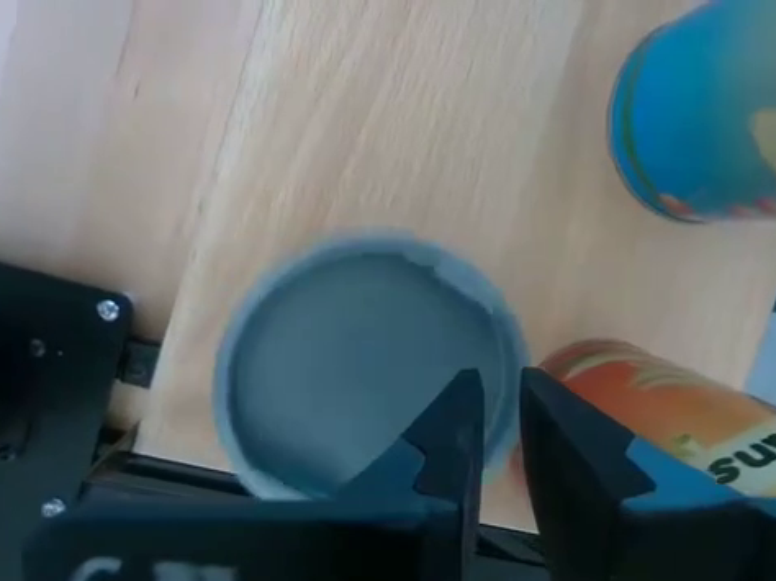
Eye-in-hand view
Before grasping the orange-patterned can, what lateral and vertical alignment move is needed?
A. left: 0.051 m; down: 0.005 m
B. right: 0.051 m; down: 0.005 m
B.
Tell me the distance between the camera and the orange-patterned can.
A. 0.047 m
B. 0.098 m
B.
